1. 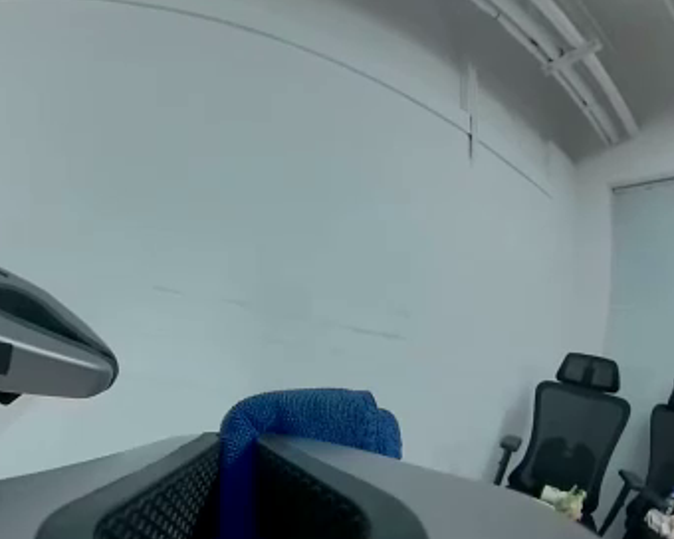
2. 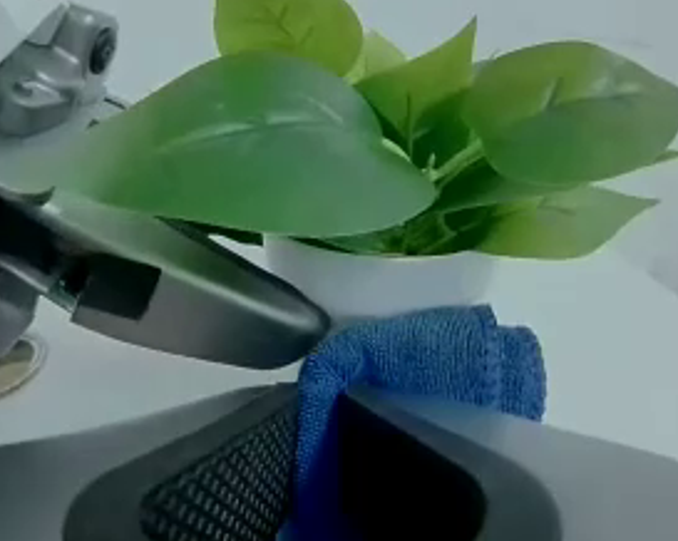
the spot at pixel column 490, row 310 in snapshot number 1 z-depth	1.5m
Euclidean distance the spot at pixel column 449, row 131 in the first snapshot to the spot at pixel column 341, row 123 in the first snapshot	0.6m
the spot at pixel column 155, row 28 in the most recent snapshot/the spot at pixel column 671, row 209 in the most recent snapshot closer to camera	The spot at pixel column 155, row 28 in the most recent snapshot
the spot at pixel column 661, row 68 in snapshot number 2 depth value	0.8m
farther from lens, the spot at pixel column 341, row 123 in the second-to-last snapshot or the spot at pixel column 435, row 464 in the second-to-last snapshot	The spot at pixel column 435, row 464 in the second-to-last snapshot
